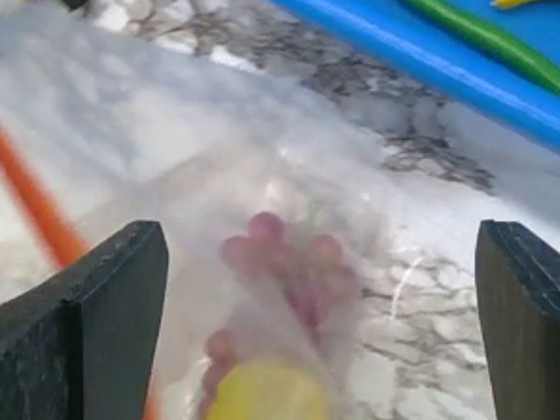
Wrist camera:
Along the viewing direction, how far away is the spot at pixel (x=74, y=307)?
10.5 cm
Checking: how far is the spot at pixel (x=6, y=320) from my camera right now?
10.2 cm
Please identify which of the spot at pixel (x=473, y=154) and the spot at pixel (x=99, y=263) is nearest the camera.
the spot at pixel (x=99, y=263)
What is the distance between the spot at pixel (x=74, y=307) and the spot at pixel (x=360, y=379), measured point to point?
33.3 cm
Tell me the distance from the viewpoint to the spot at pixel (x=411, y=193).
43.5 cm
